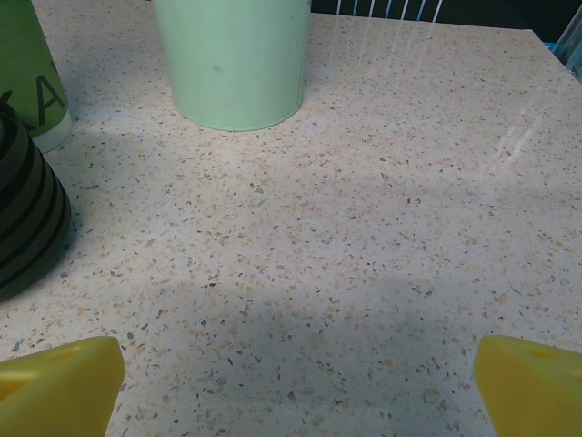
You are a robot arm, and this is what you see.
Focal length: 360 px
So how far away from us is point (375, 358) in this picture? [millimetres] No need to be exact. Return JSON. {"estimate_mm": 162}
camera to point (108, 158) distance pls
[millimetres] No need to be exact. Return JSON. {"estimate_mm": 232}
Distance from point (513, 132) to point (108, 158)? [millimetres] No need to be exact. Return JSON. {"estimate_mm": 301}
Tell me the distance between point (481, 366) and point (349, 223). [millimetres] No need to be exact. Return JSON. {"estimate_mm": 126}
